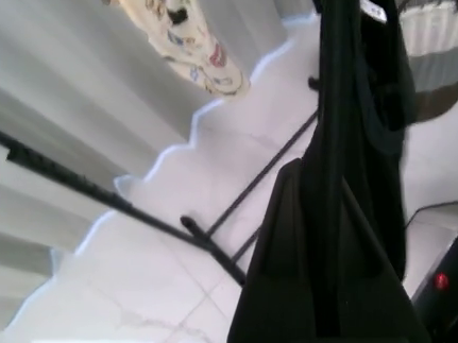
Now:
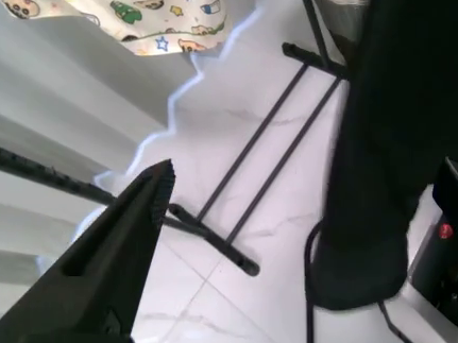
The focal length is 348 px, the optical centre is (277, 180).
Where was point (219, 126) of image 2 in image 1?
[239, 148]
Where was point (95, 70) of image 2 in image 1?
[131, 85]
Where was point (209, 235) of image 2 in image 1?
[216, 251]
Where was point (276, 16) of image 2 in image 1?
[306, 50]
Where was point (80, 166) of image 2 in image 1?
[102, 167]
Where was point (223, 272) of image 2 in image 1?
[225, 289]
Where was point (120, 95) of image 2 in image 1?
[151, 108]
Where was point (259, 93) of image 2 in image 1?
[281, 121]
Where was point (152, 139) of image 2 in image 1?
[172, 150]
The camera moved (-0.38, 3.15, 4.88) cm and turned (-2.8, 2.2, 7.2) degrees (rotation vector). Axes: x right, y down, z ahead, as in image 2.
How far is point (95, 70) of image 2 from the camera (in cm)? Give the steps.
Same point in image 1: (131, 85)
Lens distortion: small
With the camera's turn undone = (131, 85) rotated by (2.8, -2.2, -7.2) degrees = (101, 85)
Shift in y = 85 - 70 = 15 px
Pixels from centre = 85 - 180 = -95 px
Depth = (focal length × move down - pixels from centre × move ahead) / shift = (348 × 3.15 - (-95) × 4.88) / 15 = (1096.2 - (-463.6)) / 15 = 1559.8 / 15 = 104.0 cm
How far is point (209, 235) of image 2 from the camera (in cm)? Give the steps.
Same point in image 1: (216, 251)
Lens distortion: small
With the camera's turn undone = (216, 251) rotated by (2.8, -2.2, -7.2) degrees = (211, 242)
Shift in y = 242 - 235 = 7 px, too small to triangulate
Depth ≈ 110.3 cm
